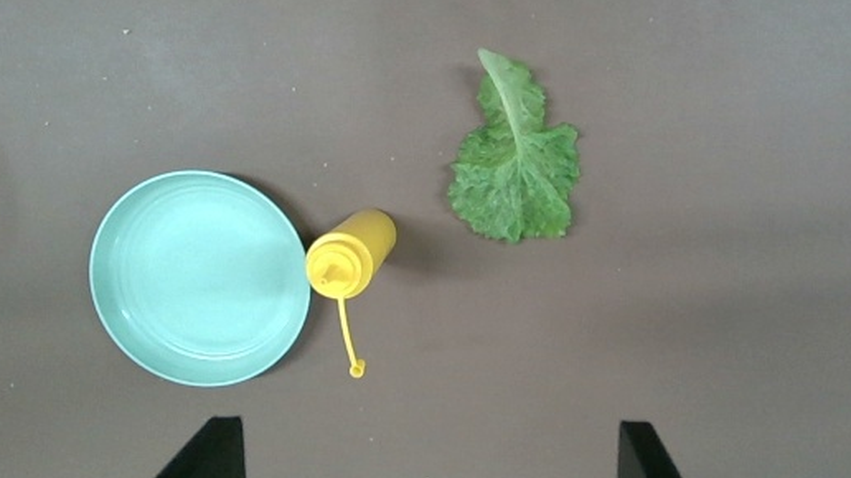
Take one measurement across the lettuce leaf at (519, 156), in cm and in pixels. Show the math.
Real size ≈ 14.2 cm
Edge pixels: (500, 240), (537, 83)
Apparent size = √((537 − 500)² + (240 − 83)²) = 161 px
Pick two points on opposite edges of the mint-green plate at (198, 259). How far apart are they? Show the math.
Real size ≈ 19.6 cm
Edge pixels: (199, 172), (199, 384)
Apparent size = 384 − 172 = 212 px
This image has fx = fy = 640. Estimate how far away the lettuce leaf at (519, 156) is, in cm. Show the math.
Depth = focal length × real size ÷ apparent size = 640 × 14.2 ÷ 161 = 56.4 cm
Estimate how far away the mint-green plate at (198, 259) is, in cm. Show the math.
Depth = focal length × real size ÷ apparent size = 640 × 19.6 ÷ 212 = 59.2 cm
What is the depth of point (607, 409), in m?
0.61
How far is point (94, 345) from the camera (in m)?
0.60
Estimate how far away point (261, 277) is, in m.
0.58
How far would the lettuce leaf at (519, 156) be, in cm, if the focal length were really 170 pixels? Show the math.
Depth = focal length × real size ÷ apparent size = 170 × 14.2 ÷ 161 = 15.0 cm
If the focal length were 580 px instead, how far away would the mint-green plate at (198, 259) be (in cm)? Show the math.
Depth = focal length × real size ÷ apparent size = 580 × 19.6 ÷ 212 = 53.6 cm
